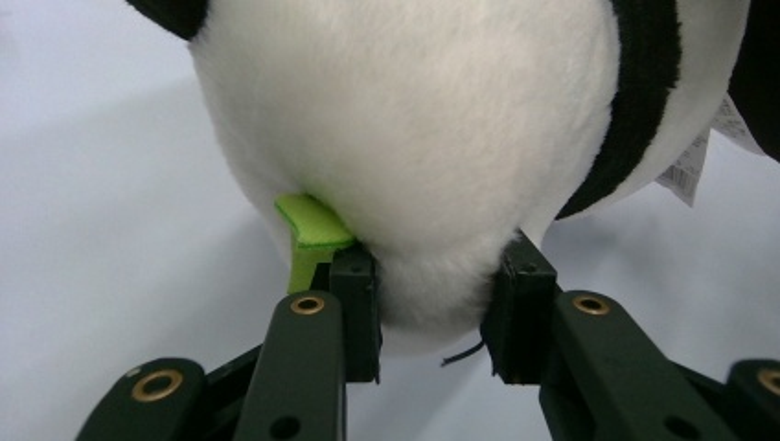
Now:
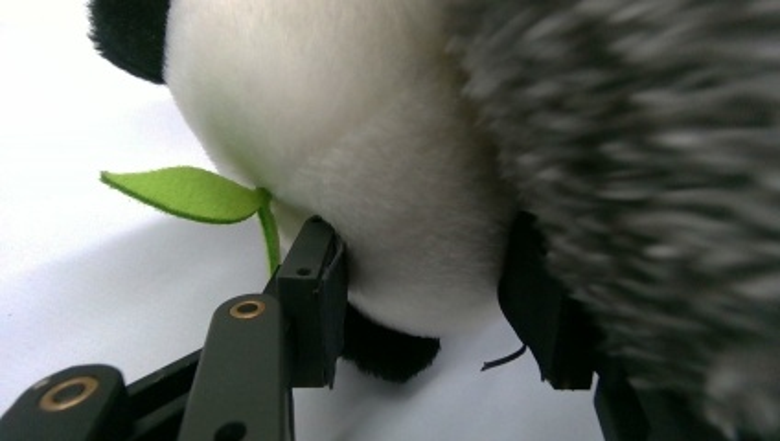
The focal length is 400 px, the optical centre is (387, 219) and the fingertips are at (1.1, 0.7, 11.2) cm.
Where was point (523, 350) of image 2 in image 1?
[479, 346]
